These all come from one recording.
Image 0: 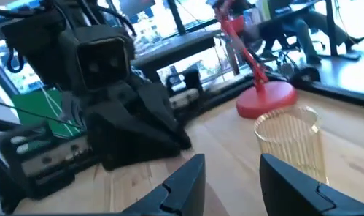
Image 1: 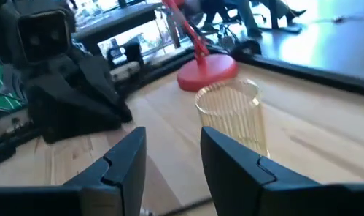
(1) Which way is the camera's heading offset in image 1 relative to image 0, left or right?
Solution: Right
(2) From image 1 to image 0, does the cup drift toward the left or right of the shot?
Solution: Right
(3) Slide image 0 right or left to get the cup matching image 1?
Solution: Left
